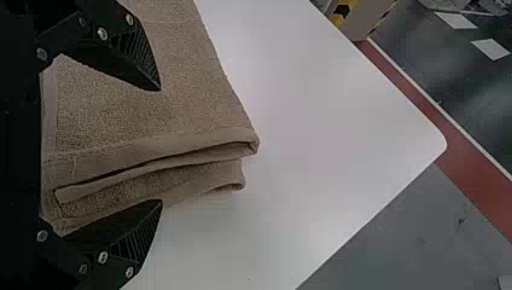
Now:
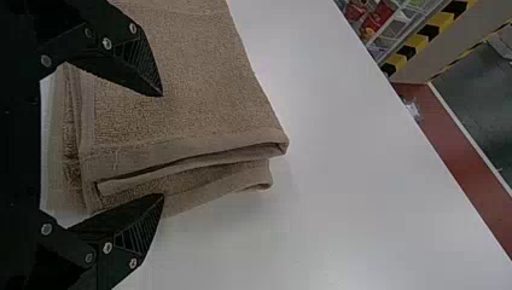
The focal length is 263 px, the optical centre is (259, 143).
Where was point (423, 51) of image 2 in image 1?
[355, 7]
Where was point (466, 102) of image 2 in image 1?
[403, 50]
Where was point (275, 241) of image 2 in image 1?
[245, 95]
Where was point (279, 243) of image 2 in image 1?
[248, 96]
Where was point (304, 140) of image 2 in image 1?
[254, 42]
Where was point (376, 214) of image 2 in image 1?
[315, 83]
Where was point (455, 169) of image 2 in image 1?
hidden
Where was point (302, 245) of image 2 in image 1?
[264, 98]
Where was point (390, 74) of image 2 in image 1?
hidden
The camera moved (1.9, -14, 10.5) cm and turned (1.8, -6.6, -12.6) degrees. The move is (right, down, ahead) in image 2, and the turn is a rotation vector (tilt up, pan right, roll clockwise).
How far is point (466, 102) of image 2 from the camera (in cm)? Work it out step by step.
In image 1: (403, 50)
Lens distortion: small
With the camera's turn undone = (403, 50) rotated by (-1.8, 6.6, 12.6) degrees = (461, 92)
Disparity in y = 92 − 102 = -10 px
Pixels from centre = 92 − 143 = -51 px
Depth = (focal length × move down − pixels from centre × move ahead) / disparity = (263 × (-14) − (-51) × 10.5) / (-10) = (-3682 − (-535.5)) / (-10) = -3146.5 / (-10) = 314.6 cm
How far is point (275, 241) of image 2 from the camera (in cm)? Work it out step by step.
In image 1: (245, 95)
Lens distortion: small
With the camera's turn undone = (245, 95) rotated by (-1.8, 6.6, 12.6) degrees = (285, 105)
Disparity in y = 105 − 241 = -136 px
Pixels from centre = 105 − 143 = -38 px
Depth = (focal length × move down − pixels from centre × move ahead) / disparity = (263 × (-14) − (-38) × 10.5) / (-136) = (-3682 − (-399)) / (-136) = -3283 / (-136) = 24.1 cm
